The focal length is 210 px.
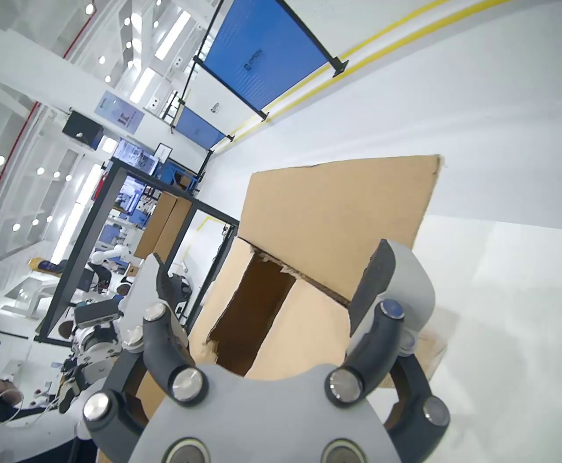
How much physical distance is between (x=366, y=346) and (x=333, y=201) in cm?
15.7

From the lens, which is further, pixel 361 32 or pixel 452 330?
pixel 361 32

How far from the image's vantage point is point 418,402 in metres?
0.065

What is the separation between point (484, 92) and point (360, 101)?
84.5 cm

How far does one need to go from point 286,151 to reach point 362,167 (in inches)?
84.68

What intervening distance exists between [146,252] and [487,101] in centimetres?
165.5

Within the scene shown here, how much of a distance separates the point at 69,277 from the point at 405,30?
8.213ft

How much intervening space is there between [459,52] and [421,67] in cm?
21.8

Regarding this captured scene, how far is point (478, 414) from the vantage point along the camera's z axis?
190 mm

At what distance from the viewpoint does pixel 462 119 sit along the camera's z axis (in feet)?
3.098

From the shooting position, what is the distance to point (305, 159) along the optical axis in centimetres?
184.1

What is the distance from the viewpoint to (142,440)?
50 millimetres

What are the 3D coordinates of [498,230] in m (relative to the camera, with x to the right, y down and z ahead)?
(0.261, -0.002, 0.234)

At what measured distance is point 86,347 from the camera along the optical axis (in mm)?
359

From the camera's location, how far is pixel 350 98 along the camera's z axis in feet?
5.611

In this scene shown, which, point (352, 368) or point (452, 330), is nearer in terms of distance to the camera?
point (352, 368)

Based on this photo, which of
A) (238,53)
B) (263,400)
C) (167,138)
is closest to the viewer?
(263,400)

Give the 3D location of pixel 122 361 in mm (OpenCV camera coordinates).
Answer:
(-54, 46, 73)

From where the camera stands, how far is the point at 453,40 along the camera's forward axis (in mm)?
1118

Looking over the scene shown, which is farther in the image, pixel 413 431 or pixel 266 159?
pixel 266 159

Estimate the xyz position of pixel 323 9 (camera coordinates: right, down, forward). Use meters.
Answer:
(0.395, -1.820, 1.600)

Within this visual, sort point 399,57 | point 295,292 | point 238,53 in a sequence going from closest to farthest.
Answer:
point 295,292 → point 399,57 → point 238,53

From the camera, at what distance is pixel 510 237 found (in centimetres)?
22.3
